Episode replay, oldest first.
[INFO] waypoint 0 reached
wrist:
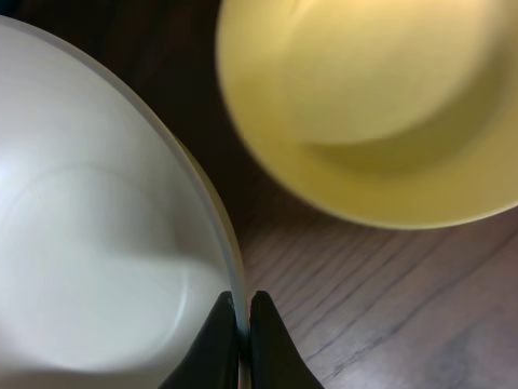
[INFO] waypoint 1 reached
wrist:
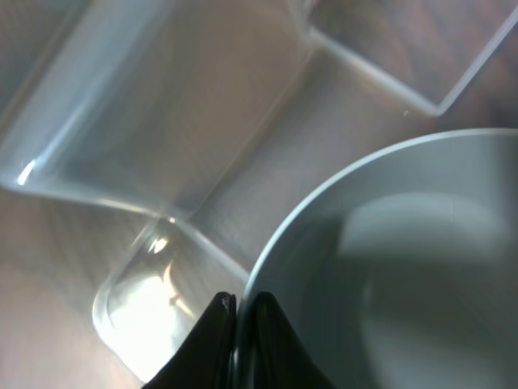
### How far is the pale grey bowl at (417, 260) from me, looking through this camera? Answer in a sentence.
The z-distance from the camera to the pale grey bowl at (417, 260) is 14.7 centimetres.

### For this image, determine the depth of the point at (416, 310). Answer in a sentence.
The point at (416, 310) appears at a camera distance of 14.8 centimetres.

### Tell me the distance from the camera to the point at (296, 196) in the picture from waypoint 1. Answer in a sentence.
The z-distance from the camera to the point at (296, 196) in the picture from waypoint 1 is 15.9 centimetres.

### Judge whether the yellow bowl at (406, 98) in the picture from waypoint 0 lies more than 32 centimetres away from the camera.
No

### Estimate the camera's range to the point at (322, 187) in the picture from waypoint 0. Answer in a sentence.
In camera coordinates, the point at (322, 187) in the picture from waypoint 0 has a depth of 13.2 centimetres.

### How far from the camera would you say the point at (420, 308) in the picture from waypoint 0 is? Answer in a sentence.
The point at (420, 308) in the picture from waypoint 0 is at a depth of 15.0 centimetres.

